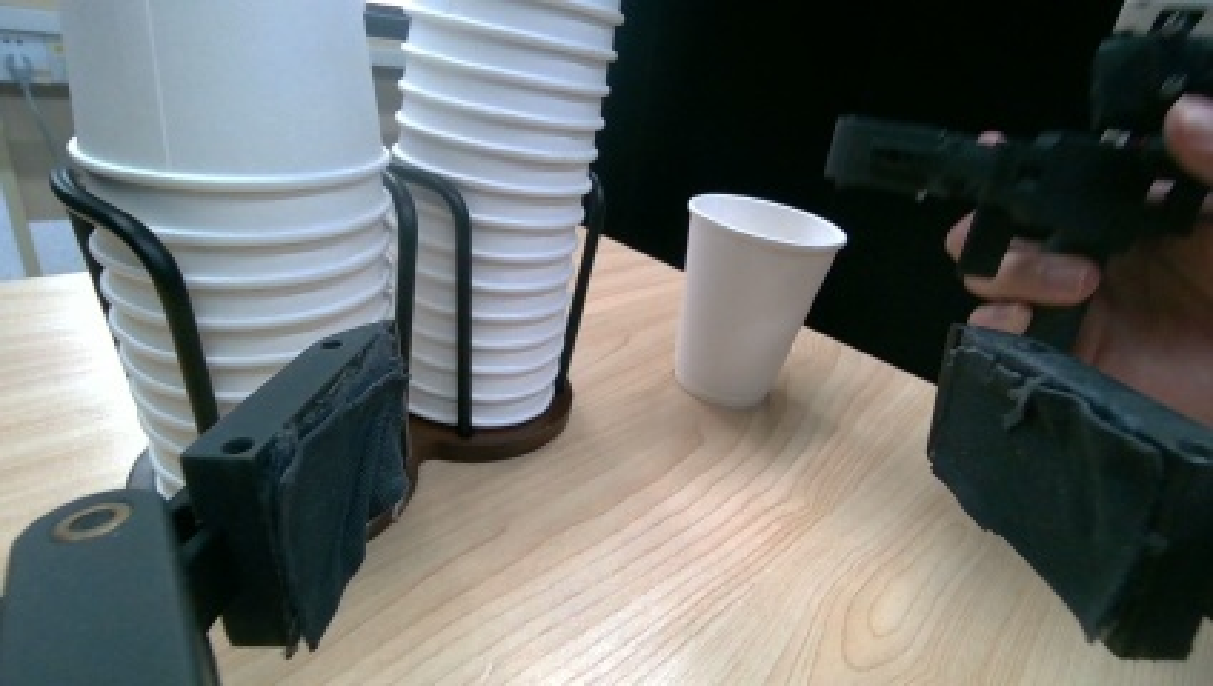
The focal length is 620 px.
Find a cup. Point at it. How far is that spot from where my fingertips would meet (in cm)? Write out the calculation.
Where the fingertips would meet: pixel (658, 383), depth ≈ 11.4 cm
Cup: pixel (765, 247), depth ≈ 31.5 cm
Ahead = object depth - fingertip depth = 31.5 - 11.4 = 20.1 cm
Right of the fingertips ≈ 7.1 cm
Down from the fingertips ≈ -5.6 cm
Straight-line distance = √(ahead² + right² + down²) = √(20.1² + 7.1² + (-5.6)²) = 22.0 cm
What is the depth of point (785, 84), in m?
1.17
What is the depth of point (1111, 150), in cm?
20.6
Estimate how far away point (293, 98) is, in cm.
16.5
